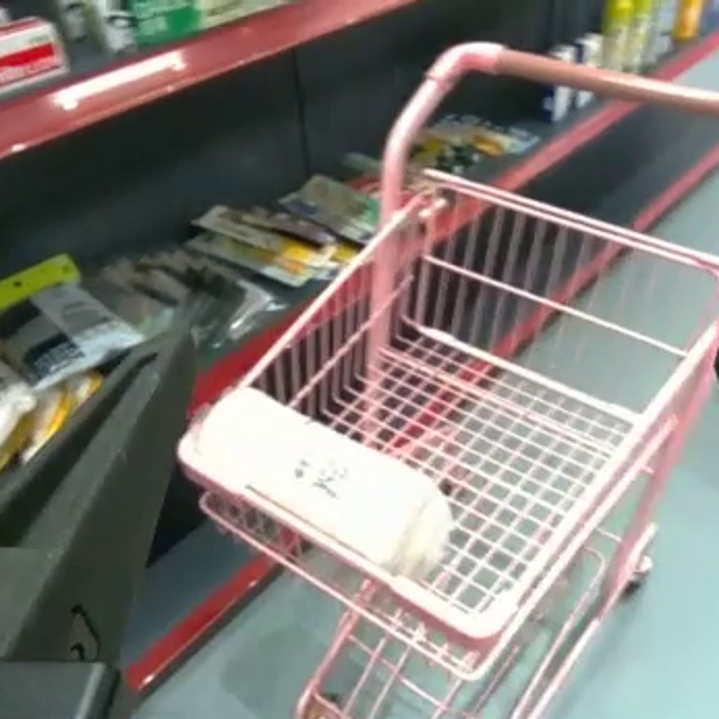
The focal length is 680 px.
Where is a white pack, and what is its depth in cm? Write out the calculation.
Pixel: (320, 481)
Edge pixels: (204, 417), (442, 543)
Size in the image = √((442 - 204)² + (543 - 417)²) = 269 px
Physical size ≈ 22.6 cm
Depth = focal length × physical size / size in the image = 680 × 22.6 / 269 = 57.1 cm
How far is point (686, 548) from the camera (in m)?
1.27
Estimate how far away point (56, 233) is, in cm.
100.8
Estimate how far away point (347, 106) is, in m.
1.32
